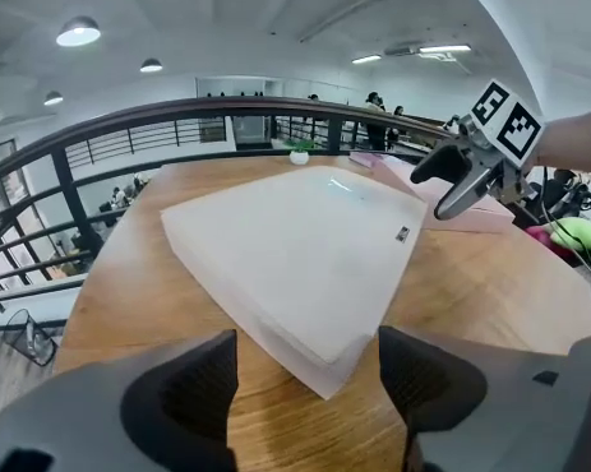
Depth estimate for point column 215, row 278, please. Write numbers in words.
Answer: one hundred forty-six millimetres
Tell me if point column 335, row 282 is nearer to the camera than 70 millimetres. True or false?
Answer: false
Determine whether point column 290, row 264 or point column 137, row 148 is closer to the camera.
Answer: point column 290, row 264
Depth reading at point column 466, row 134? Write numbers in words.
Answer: two hundred one millimetres
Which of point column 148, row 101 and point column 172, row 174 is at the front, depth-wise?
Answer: point column 172, row 174
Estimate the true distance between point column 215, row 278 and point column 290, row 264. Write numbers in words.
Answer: sixty-one millimetres
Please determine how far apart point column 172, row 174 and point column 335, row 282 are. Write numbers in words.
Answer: five hundred ninety-nine millimetres
